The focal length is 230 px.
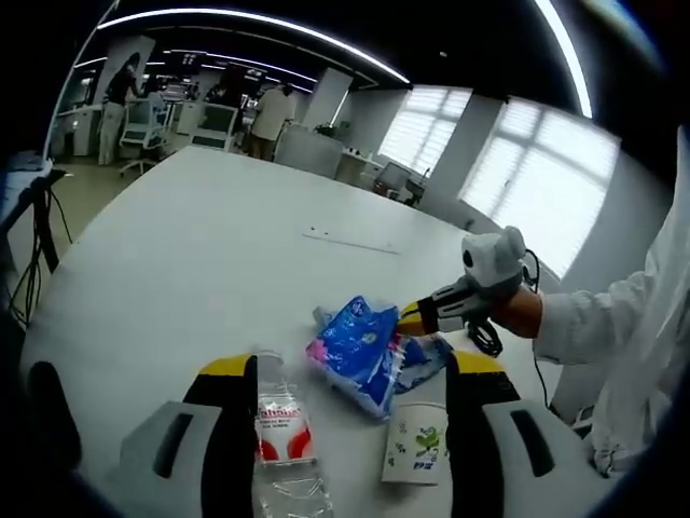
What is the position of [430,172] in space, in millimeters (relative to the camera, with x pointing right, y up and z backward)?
(1223, 1312, -3212)

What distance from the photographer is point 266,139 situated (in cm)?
231.0

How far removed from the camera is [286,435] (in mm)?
112

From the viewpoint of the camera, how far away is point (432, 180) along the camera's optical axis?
3156mm

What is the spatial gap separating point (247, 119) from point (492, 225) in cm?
338.8

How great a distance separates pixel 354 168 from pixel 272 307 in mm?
3515

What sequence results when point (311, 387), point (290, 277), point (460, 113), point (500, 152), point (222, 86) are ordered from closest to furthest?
point (311, 387), point (290, 277), point (222, 86), point (500, 152), point (460, 113)

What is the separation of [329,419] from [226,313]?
165mm

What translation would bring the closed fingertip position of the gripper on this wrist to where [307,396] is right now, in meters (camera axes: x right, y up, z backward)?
(-0.042, -0.091, -0.072)

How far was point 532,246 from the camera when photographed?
1873 mm

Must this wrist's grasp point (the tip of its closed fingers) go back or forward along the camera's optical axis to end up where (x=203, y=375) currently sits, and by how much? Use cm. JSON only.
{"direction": "back", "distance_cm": 5.2}

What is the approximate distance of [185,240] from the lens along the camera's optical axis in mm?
295

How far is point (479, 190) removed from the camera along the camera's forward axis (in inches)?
99.23

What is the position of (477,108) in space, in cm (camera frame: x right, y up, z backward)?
(184.5, 218.4, -244.6)

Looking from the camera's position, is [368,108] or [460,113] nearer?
[460,113]

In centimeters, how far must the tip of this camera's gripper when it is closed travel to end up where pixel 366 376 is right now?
10.7

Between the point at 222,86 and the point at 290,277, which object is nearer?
the point at 290,277

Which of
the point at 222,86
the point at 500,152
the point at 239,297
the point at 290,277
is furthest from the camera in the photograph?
the point at 500,152

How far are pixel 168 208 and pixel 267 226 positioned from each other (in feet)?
0.721

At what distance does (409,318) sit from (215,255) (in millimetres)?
295

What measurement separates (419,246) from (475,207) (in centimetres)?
233.6

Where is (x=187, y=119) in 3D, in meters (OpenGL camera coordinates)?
(-2.574, 2.143, -2.347)

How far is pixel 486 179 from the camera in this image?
242.4cm

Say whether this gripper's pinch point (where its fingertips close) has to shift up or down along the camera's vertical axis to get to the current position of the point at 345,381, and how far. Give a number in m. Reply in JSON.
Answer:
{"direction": "down", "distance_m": 0.069}

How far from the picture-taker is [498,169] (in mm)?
2270

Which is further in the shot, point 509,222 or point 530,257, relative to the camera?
point 509,222

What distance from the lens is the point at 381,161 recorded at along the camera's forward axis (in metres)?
4.339
